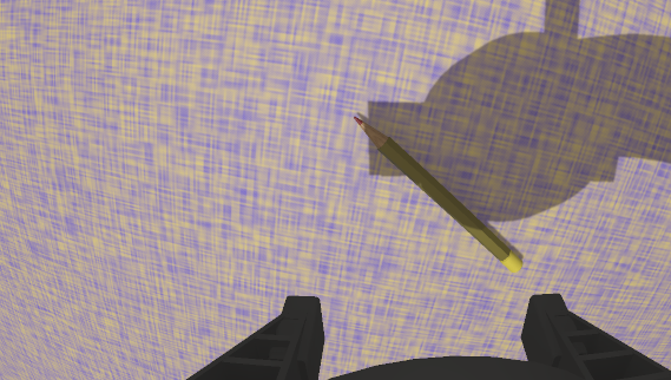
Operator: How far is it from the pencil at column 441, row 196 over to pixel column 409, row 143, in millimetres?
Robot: My estimate is 29 millimetres.
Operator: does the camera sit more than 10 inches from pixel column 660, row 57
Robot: Nope.
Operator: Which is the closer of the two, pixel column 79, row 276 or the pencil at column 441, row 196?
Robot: The pencil at column 441, row 196 is the nearer one.
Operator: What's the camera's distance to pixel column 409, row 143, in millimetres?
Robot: I'd estimate 203 millimetres.
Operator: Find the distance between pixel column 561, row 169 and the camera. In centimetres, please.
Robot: Its depth is about 19.6 centimetres.
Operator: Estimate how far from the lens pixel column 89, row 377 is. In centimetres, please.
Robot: Somewhere near 33.7 centimetres.
